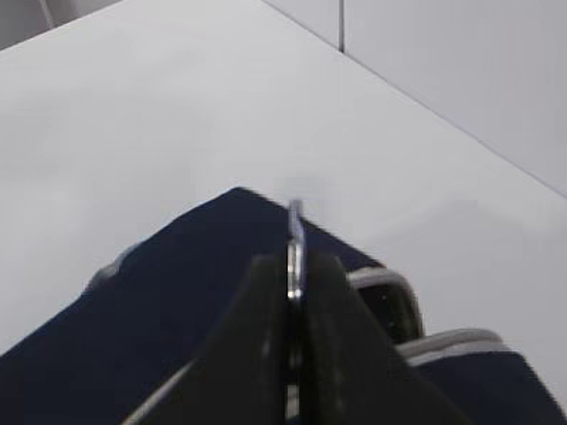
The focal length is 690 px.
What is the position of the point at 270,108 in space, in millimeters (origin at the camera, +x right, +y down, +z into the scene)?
(-11, -87, 573)

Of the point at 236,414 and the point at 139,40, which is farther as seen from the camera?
the point at 139,40

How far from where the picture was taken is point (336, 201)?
496 millimetres

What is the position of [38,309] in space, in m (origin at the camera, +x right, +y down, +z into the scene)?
(-0.154, 0.061, 0.453)

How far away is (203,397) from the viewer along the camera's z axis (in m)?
0.08

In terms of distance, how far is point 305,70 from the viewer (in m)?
0.60

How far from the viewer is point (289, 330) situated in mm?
106

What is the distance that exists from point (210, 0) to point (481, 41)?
12.99 inches

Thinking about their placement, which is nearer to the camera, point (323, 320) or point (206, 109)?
point (323, 320)

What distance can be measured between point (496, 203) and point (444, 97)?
0.10 metres

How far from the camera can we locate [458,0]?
0.46 m

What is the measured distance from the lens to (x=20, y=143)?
56.8 centimetres

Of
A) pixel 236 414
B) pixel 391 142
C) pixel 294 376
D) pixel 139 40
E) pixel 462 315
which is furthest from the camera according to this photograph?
pixel 139 40

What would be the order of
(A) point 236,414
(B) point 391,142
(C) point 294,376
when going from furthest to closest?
(B) point 391,142
(C) point 294,376
(A) point 236,414

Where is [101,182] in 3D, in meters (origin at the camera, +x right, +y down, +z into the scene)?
(-0.138, -0.023, 0.530)

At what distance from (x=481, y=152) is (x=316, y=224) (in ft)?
0.46

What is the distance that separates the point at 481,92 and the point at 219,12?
0.30 meters

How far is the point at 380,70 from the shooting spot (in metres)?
0.58

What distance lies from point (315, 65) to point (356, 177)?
0.14m

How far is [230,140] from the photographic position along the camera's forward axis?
550mm

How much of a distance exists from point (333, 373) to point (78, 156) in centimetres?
50.2

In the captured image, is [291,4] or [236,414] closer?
[236,414]

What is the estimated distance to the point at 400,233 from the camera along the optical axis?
1.550 ft
